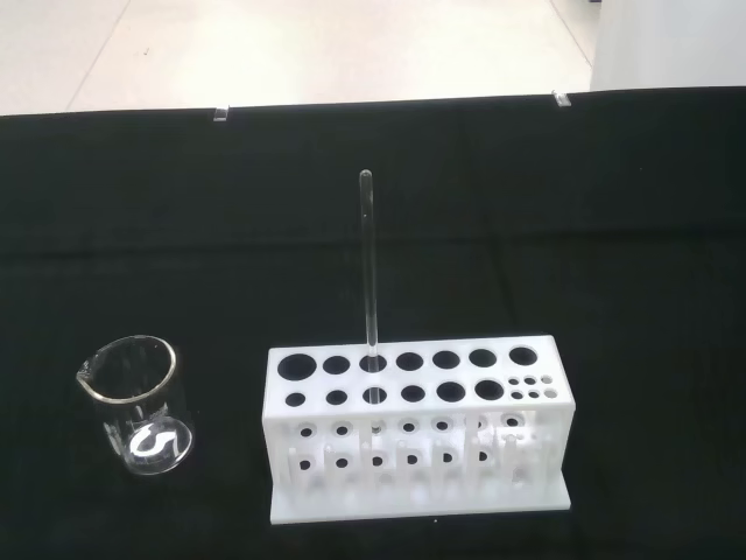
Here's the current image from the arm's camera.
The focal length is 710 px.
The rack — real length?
~22.6 centimeters
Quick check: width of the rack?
~13.2 centimeters
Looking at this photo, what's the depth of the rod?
~50.8 centimeters
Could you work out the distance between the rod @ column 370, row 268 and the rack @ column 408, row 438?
~14.6 centimeters
